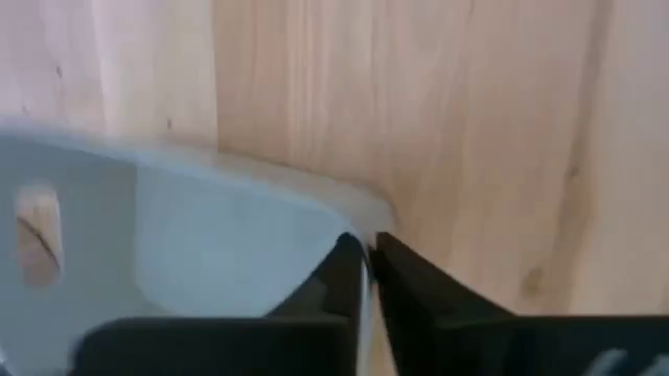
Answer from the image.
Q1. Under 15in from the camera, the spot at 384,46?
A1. Yes

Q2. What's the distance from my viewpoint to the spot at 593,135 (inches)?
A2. 6.1in

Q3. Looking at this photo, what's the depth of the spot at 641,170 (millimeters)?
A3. 152mm

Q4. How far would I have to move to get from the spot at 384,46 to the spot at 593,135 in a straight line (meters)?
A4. 0.108m

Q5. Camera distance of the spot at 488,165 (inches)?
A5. 6.7in

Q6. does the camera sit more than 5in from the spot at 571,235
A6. Yes

